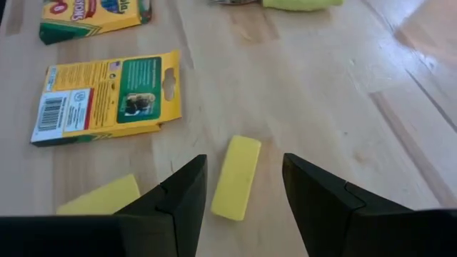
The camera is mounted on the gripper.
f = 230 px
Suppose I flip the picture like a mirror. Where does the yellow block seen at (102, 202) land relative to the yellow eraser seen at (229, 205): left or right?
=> right
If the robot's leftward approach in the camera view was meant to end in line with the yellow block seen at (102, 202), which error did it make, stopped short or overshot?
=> stopped short
